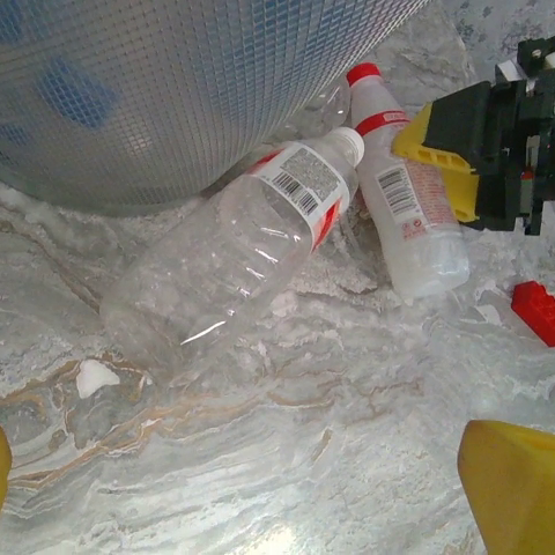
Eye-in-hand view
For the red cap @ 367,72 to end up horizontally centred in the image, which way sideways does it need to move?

left

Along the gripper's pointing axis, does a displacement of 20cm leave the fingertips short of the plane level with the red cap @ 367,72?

yes

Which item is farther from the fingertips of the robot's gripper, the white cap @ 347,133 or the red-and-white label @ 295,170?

the white cap

